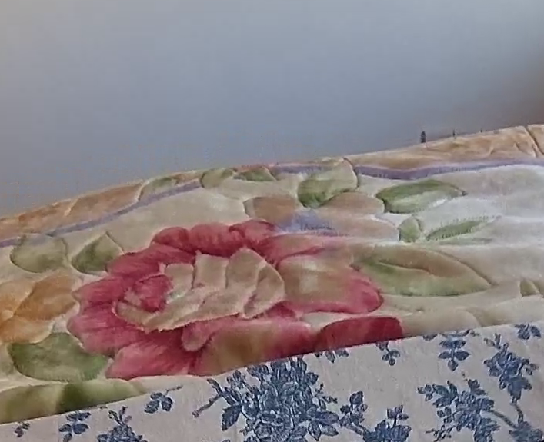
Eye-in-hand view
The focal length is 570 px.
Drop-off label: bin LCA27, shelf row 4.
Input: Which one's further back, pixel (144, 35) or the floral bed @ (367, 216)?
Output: Pixel (144, 35).
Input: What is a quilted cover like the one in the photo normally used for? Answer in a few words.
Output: Keeping warm in bed
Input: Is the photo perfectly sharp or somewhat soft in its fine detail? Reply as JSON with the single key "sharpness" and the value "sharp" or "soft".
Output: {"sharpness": "soft"}
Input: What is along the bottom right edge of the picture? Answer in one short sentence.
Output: It is pale fabric printed with blue flowers.
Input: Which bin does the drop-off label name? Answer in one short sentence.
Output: The label names bin LCA27.
